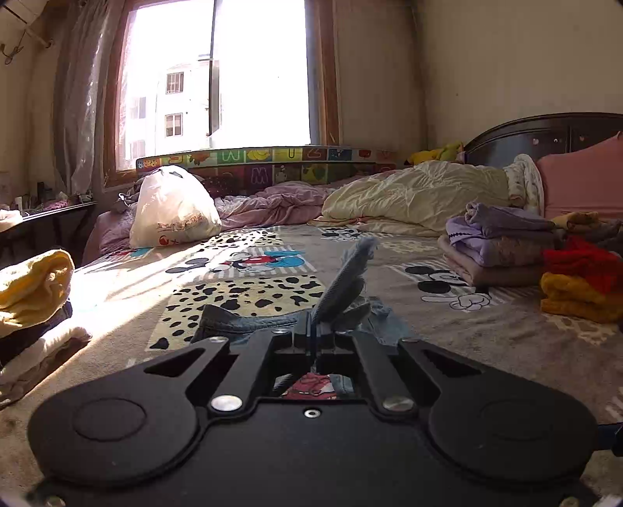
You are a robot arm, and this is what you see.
| measured depth of the surface at x=225, y=396 | 6.2 cm |
| headboard position in the image | x=545, y=133 |
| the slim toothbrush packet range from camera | Not in frame |
| depth to the white plastic bag | 103.4 cm |
| the surface at x=394, y=13 depth from viewpoint | 165.1 cm |
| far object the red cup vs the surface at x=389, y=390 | Not in the image |
